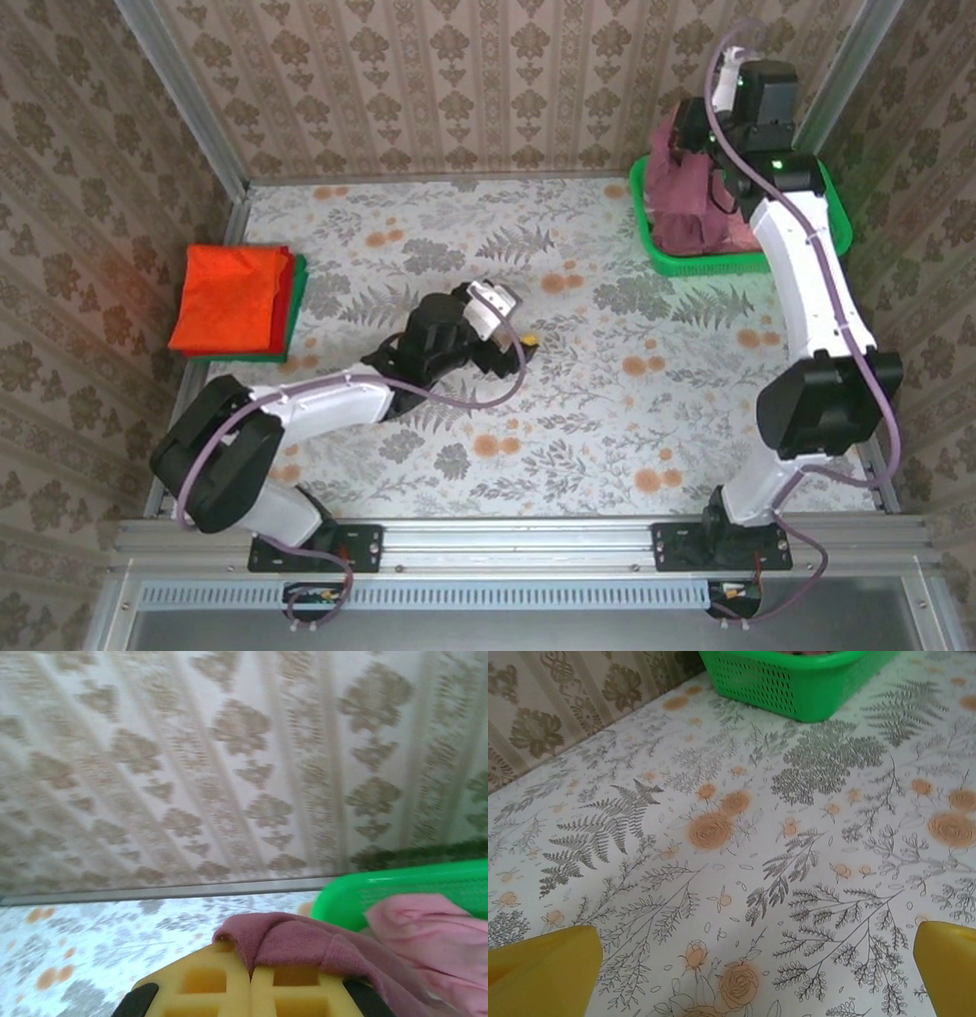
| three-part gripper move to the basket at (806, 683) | Right 6 centimeters, then up 6 centimeters, then forward 31 centimeters |
